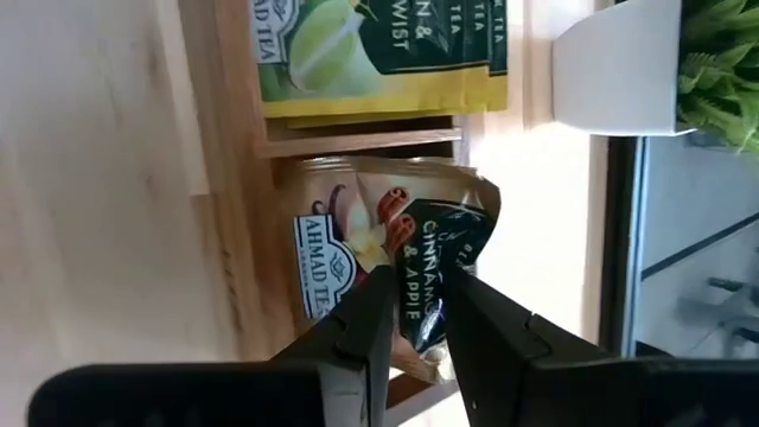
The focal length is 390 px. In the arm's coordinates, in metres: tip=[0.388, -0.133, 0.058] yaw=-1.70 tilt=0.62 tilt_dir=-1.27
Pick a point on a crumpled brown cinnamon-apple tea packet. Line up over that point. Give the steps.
Crumpled brown cinnamon-apple tea packet: pixel (433, 256)
Where the gripper would land: (330, 242)
Offset right in the image ≈ -0.004 m
Offset up in the image ≈ 0.009 m, after correcting for the viewing angle (in raw pixels, the point is below the landing spot)
Image right, in the arm's axes = (cos(yaw), sin(yaw)) = (cos(-1.70), sin(-1.70)) = (-0.129, -0.992)
Image up, in the arm's axes = (-sin(yaw), cos(yaw)) = (0.992, -0.129)
Move = offset right × image right + offset up × image up = -0.004 × (-0.129, -0.992) + 0.009 × (0.992, -0.129) = (0.009, 0.003) m
New position = tip + move = (0.388, -0.133) + (0.009, 0.003) = (0.397, -0.130) m
Length of the move = √(0.009² + 0.003²) = 0.009 m
Lined up already (within 0.02 m)? 0.009 < 0.02, so yes
